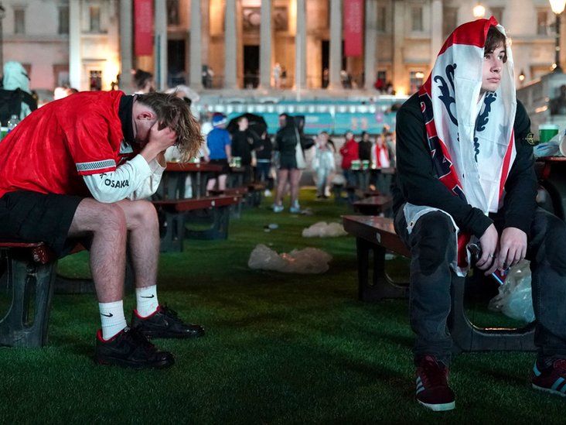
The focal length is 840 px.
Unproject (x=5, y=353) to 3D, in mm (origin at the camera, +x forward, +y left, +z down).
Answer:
(4071, 1344, 680)

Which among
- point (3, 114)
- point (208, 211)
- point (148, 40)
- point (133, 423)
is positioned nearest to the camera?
point (133, 423)

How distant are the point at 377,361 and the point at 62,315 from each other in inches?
83.7

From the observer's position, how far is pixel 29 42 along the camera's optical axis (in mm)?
66500

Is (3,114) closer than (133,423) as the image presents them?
No

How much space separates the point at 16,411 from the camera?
10.3 ft

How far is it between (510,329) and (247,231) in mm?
7701

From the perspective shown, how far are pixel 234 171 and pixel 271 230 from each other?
446 cm

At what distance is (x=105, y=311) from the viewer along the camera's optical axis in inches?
154

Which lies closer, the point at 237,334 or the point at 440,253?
the point at 440,253

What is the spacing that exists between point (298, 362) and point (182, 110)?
4.27ft

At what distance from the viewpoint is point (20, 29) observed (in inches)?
2623

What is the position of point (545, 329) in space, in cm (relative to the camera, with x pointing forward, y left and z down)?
(346, -109, 48)

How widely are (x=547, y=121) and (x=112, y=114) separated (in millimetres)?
25086

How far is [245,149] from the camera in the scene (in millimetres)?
18274

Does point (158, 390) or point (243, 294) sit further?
point (243, 294)

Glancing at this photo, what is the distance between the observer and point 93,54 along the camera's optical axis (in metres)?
65.4

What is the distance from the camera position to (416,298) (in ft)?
11.1

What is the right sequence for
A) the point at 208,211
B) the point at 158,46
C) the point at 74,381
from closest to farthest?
1. the point at 74,381
2. the point at 208,211
3. the point at 158,46

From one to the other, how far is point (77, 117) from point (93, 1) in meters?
65.0

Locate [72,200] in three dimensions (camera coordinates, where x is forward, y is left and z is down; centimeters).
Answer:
(395, 99, -5)

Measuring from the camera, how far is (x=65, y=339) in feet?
14.5

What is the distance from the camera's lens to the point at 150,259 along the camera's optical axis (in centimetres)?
435
